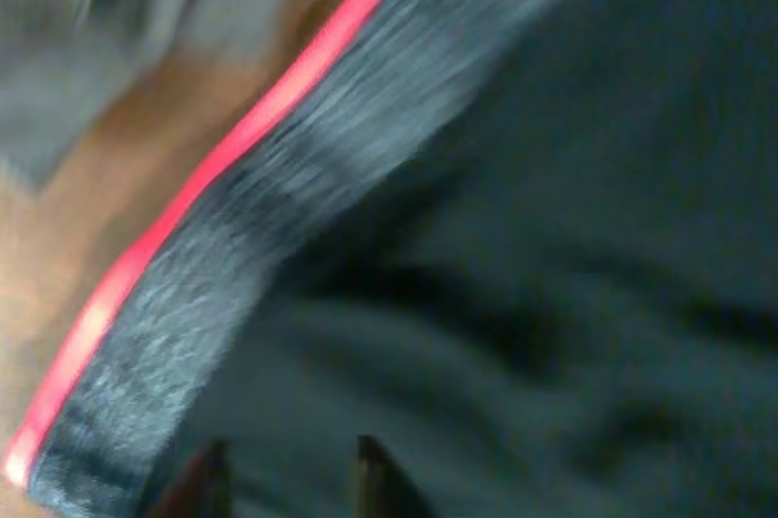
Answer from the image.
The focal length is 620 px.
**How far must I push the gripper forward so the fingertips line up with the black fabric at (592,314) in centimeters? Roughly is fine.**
10 cm

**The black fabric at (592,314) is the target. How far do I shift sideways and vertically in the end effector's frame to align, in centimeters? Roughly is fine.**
Right 10 cm, down 4 cm

